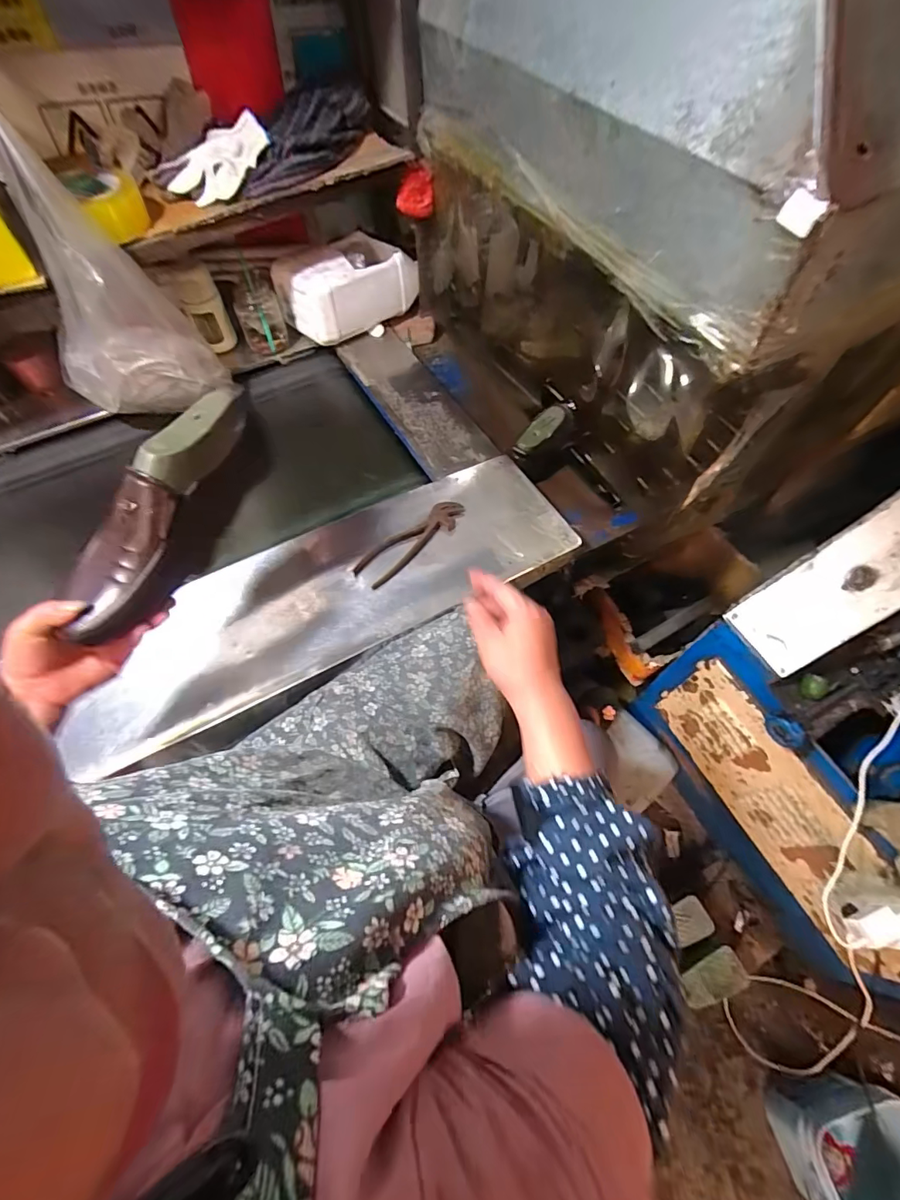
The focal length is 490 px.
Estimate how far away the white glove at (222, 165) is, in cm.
74.6
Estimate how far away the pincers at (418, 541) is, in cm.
74.9
